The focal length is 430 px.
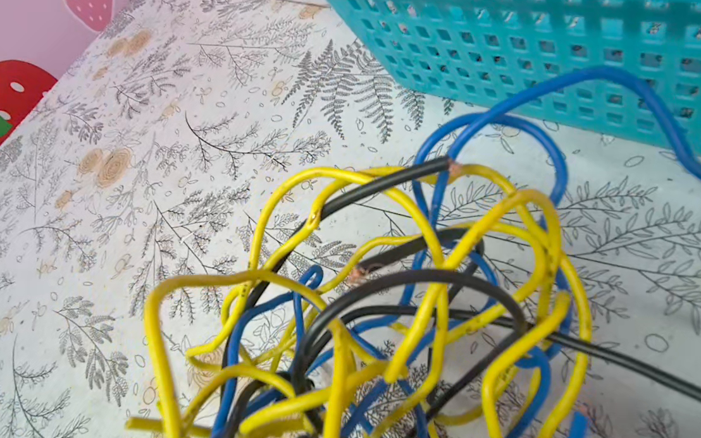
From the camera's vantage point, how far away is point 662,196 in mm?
176

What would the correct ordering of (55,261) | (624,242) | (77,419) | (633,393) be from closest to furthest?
(633,393) → (624,242) → (77,419) → (55,261)

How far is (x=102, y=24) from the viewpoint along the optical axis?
580mm

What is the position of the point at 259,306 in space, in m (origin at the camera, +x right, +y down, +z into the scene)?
(-0.034, 0.030, 0.156)

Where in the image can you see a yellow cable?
(334, 375)

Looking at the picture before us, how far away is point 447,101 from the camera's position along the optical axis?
24.3 centimetres

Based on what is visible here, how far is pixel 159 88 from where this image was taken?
387 mm

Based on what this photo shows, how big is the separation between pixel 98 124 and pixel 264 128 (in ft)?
0.712

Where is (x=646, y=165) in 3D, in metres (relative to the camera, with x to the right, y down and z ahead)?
(0.122, -0.021, 0.185)

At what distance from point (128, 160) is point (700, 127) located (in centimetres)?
36.6

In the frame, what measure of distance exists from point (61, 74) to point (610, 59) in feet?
2.130

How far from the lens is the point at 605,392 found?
0.152 meters

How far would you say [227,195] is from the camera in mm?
278

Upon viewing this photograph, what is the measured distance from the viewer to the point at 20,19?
506 millimetres

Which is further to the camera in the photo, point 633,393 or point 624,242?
point 624,242

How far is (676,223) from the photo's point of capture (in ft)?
0.556

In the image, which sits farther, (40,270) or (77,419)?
(40,270)

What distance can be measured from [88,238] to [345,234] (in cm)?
22.1
